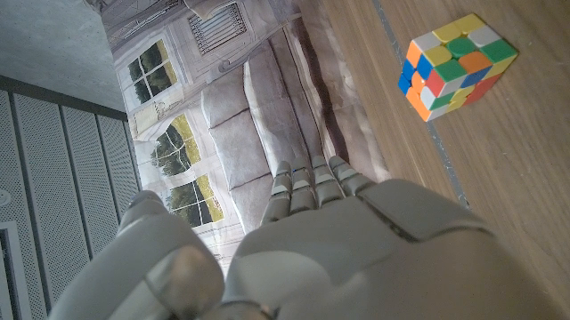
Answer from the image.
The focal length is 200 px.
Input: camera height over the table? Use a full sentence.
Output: The camera is 17.3 cm above the table.
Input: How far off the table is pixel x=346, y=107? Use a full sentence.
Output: Pixel x=346, y=107 is 4.4 cm above the table.
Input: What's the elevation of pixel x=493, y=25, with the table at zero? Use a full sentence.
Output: Relative to the table, the height of pixel x=493, y=25 is 0.0 cm.
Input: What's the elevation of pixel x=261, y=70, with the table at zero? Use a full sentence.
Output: Pixel x=261, y=70 is 23.6 cm above the table.
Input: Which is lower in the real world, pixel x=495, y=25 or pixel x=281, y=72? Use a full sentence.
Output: The one that's lower is pixel x=495, y=25.
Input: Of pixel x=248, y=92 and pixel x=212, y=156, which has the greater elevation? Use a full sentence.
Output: The one that's higher is pixel x=212, y=156.
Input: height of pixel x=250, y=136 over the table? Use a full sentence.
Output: Pixel x=250, y=136 is 32.7 cm above the table.
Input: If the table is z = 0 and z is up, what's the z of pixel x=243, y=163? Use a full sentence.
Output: Relative to the table, the height of pixel x=243, y=163 is 37.2 cm.
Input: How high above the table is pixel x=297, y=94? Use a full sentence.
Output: Pixel x=297, y=94 is 16.3 cm above the table.
